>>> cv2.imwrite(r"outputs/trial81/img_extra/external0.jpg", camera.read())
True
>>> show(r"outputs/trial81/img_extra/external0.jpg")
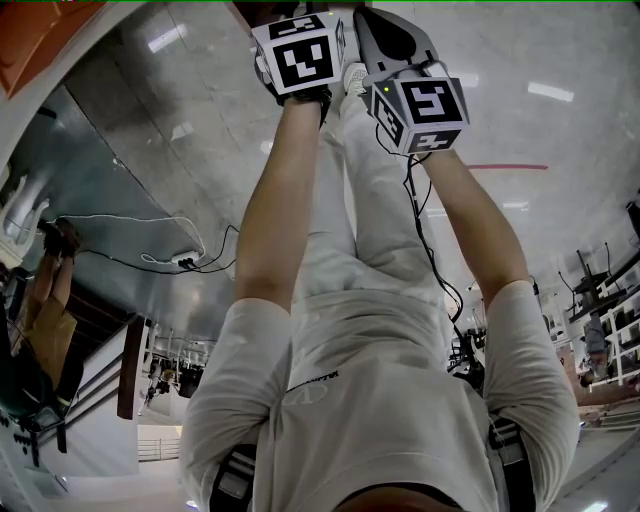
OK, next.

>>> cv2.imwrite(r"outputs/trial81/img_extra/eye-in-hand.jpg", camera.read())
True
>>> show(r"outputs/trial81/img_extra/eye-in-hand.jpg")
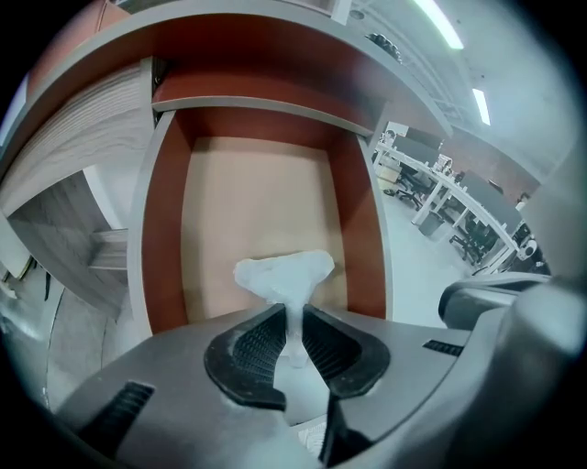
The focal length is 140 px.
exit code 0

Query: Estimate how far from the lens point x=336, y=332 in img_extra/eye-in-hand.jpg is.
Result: Looks like 6.5 centimeters.
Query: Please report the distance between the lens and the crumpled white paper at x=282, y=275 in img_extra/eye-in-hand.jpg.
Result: I'd estimate 11.1 centimeters.
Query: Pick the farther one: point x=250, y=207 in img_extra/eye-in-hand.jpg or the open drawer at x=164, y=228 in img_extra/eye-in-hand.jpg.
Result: That's point x=250, y=207 in img_extra/eye-in-hand.jpg.
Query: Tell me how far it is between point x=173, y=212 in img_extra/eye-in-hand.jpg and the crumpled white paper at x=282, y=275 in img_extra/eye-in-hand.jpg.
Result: Estimated: 10.7 centimeters.
